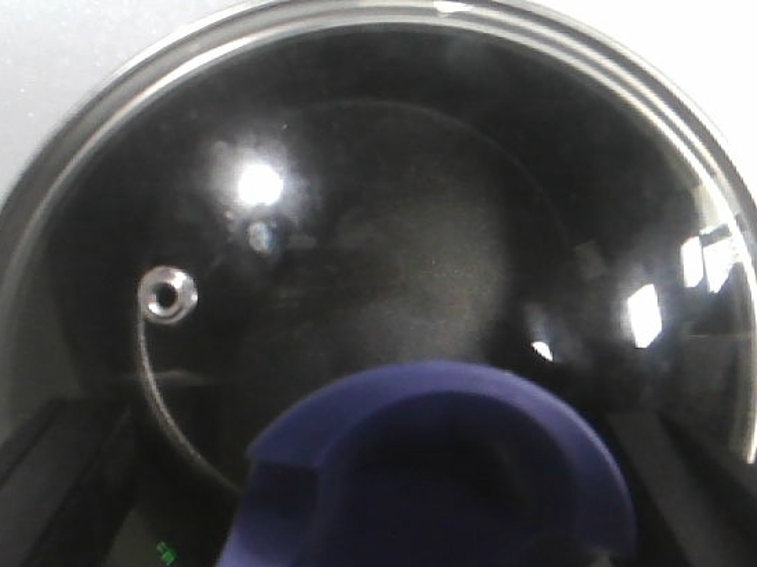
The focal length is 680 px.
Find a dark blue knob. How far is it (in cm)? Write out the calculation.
Pixel: (428, 504)
Opposite edges: (239, 511), (631, 511)
Apparent size = 631 - 239 = 392 px
True size: about 5.1 cm
Depth = focal length * true size / apparent size = 680 * 5.1 / 392 = 8.8 cm
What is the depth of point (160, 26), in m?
0.199
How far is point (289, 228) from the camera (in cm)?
20.6
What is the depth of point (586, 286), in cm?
19.9
